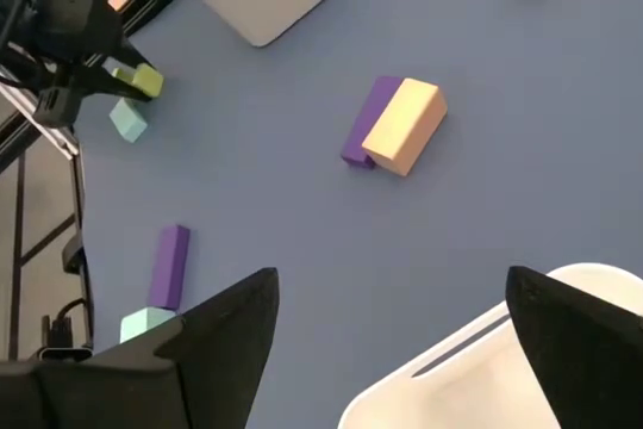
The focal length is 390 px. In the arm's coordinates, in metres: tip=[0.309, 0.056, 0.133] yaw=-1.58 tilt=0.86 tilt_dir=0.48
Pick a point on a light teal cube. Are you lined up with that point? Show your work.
Light teal cube: pixel (147, 317)
Spot straight below the gripper: (484, 326)
Gap right in the image ≈ -0.254 m
Gap up in the image ≈ 0.014 m
Image right, in the arm's axes = (cos(yaw), sin(yaw)) = (cos(-1.58), sin(-1.58)) = (-0.009, -1.000)
Image up, in the arm's axes = (-sin(yaw), cos(yaw)) = (1.000, -0.009)
Move = gap right * image right + gap up * image up = -0.254 * (-0.009, -1.000) + 0.014 * (1.000, -0.009) = (0.016, 0.254) m
Goal = tip + move = (0.309, 0.056) + (0.016, 0.254) = (0.325, 0.310) m
Length of the move = sqrt(0.016^2 + 0.254^2) = 0.255 m
Lined up (within 0.02 m)? 0.255 >= 0.02, so no
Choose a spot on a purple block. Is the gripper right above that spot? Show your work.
Purple block: pixel (356, 156)
Spot straight below the gripper: (484, 326)
Gap right in the image ≈ -0.075 m
Gap up in the image ≈ 0.123 m
Image right, in the arm's axes = (cos(yaw), sin(yaw)) = (cos(-1.58), sin(-1.58)) = (-0.009, -1.000)
Image up, in the arm's axes = (-sin(yaw), cos(yaw)) = (1.000, -0.009)
Move = gap right * image right + gap up * image up = -0.075 * (-0.009, -1.000) + 0.123 * (1.000, -0.009) = (0.124, 0.074) m
Goal = tip + move = (0.309, 0.056) + (0.124, 0.074) = (0.433, 0.130) m
Length of the move = sqrt(0.124^2 + 0.074^2) = 0.144 m
Lined up (within 0.02 m)? 0.144 >= 0.02, so no
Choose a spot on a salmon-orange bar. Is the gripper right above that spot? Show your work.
Salmon-orange bar: pixel (412, 117)
Spot straight below the gripper: (484, 326)
Gap right in the image ≈ -0.027 m
Gap up in the image ≈ 0.137 m
Image right, in the arm's axes = (cos(yaw), sin(yaw)) = (cos(-1.58), sin(-1.58)) = (-0.009, -1.000)
Image up, in the arm's axes = (-sin(yaw), cos(yaw)) = (1.000, -0.009)
Move = gap right * image right + gap up * image up = -0.027 * (-0.009, -1.000) + 0.137 * (1.000, -0.009) = (0.137, 0.026) m
Goal = tip + move = (0.309, 0.056) + (0.137, 0.026) = (0.446, 0.082) m
Length of the move = sqrt(0.137^2 + 0.026^2) = 0.139 m
Lined up (within 0.02 m)? 0.139 >= 0.02, so no
